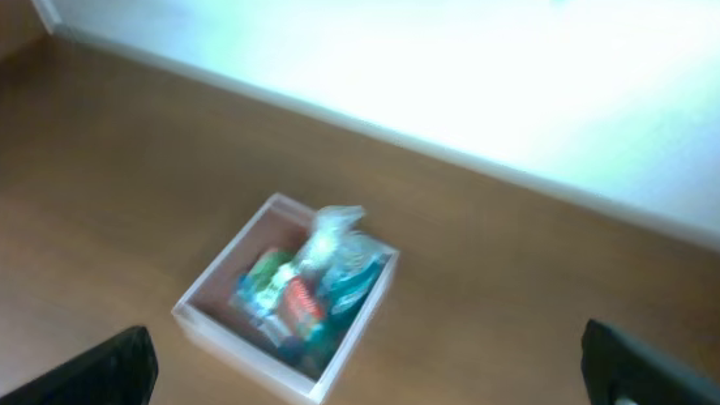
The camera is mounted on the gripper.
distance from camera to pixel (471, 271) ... 25.3in
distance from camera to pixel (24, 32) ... 36.5in
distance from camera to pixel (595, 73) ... 23.6in
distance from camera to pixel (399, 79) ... 29.0in
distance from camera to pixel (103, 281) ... 23.6in
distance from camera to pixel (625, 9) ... 20.7in
